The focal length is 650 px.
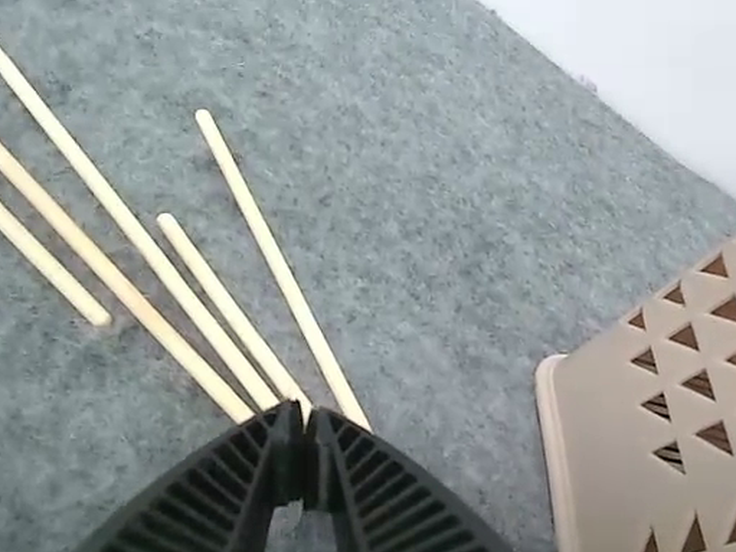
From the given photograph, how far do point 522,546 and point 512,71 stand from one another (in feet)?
0.881

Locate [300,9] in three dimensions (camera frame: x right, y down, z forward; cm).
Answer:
(-3.3, -12.9, 32.0)

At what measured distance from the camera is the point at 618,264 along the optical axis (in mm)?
320

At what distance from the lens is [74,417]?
0.170 m

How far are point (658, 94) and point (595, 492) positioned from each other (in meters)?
0.284

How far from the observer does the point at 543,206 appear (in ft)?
1.045

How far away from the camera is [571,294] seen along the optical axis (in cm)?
29.0

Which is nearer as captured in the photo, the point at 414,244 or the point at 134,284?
the point at 134,284

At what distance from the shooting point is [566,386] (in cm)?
23.7

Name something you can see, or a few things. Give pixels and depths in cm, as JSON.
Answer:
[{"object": "loose chopsticks", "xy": [133, 225], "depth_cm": 20.6}]

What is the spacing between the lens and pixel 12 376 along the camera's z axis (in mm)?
169

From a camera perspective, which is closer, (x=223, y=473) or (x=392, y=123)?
(x=223, y=473)

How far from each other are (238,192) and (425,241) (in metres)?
0.080

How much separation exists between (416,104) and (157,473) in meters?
0.216

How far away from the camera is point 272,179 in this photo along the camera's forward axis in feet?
0.817

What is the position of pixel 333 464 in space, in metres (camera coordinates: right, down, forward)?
(-0.006, 0.034, 0.115)

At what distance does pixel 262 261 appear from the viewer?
22.5 centimetres

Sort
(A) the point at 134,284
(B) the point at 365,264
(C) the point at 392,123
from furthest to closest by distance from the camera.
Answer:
(C) the point at 392,123, (B) the point at 365,264, (A) the point at 134,284
